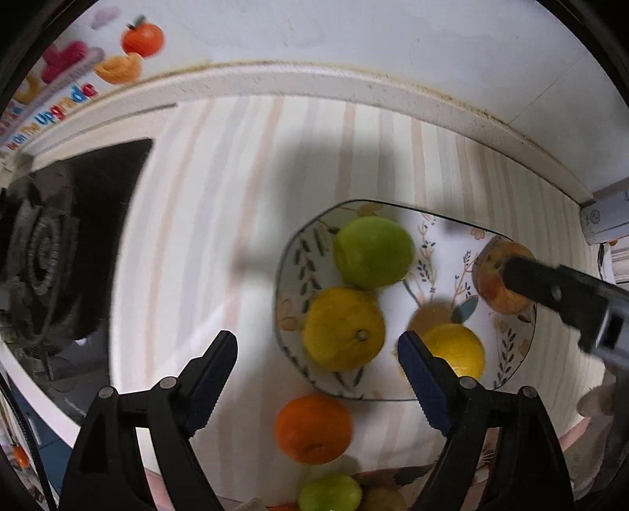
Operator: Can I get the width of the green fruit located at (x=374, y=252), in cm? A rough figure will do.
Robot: 6 cm.
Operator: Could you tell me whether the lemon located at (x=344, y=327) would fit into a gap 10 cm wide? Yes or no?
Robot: Yes.
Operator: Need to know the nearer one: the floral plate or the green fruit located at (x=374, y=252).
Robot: The green fruit.
